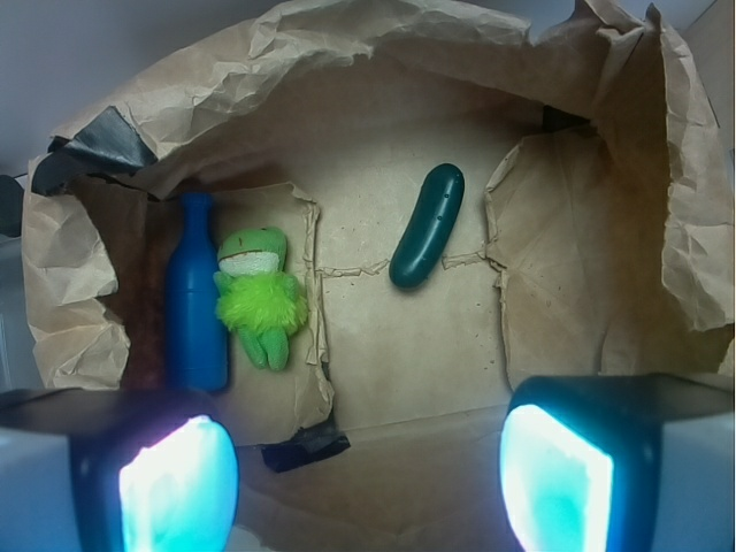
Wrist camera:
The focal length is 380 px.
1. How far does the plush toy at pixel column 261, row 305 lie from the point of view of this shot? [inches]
7in
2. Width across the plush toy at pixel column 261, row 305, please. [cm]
5cm
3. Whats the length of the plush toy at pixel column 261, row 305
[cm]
7cm
